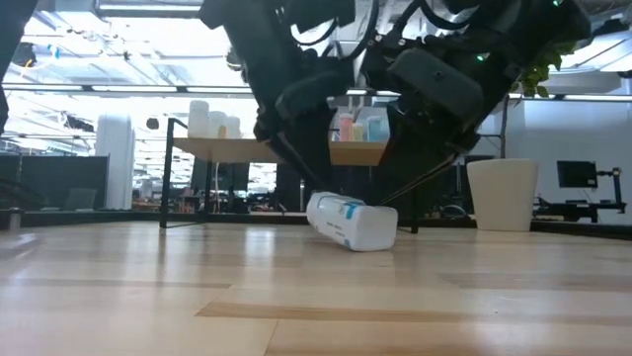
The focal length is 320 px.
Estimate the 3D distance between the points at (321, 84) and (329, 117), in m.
0.054
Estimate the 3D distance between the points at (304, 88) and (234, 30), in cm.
11.9
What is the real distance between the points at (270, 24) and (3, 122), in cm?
36.1
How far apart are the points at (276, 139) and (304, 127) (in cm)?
6.7
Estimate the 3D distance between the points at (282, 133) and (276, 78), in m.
0.061
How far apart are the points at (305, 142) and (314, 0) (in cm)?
13.6
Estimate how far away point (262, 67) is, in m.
0.314
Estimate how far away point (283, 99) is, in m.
0.252
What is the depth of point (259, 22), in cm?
31.0
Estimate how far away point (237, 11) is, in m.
0.308
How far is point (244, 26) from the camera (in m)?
0.310
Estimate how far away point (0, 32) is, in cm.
37.4
